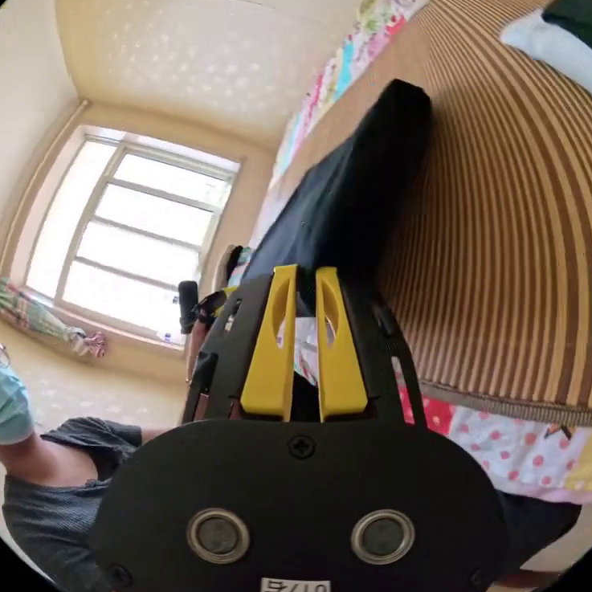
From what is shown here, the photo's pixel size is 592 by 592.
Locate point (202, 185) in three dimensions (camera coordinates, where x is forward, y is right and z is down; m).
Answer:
(1.982, -0.950, -1.095)

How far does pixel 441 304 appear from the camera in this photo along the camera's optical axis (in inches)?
7.17

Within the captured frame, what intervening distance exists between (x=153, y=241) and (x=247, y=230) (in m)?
0.92

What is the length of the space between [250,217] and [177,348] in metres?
1.28

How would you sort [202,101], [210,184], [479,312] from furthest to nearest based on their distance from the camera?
[210,184] → [202,101] → [479,312]

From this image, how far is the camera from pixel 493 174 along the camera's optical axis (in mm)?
140

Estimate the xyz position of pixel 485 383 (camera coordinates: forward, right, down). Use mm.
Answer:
(125, 139, 69)

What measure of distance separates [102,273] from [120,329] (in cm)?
55.3

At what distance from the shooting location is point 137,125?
1502mm

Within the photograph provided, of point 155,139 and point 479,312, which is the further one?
point 155,139

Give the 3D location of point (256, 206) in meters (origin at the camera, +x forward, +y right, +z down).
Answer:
(1.910, -0.360, -0.805)

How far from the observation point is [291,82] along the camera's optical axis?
1135 mm

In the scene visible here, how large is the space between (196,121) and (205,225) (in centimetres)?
106.9

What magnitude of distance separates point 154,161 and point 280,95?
1475 mm

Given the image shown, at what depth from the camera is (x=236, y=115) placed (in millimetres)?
1549

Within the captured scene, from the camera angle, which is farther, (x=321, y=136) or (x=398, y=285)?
(x=321, y=136)

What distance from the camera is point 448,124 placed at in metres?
0.19

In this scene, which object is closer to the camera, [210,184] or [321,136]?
[321,136]

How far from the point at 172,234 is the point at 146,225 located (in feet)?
0.94

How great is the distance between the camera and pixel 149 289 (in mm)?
1782

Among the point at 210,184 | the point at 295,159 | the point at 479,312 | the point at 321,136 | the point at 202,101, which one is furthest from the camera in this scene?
the point at 210,184

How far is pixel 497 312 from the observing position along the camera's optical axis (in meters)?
0.13

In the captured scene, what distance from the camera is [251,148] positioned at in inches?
73.89
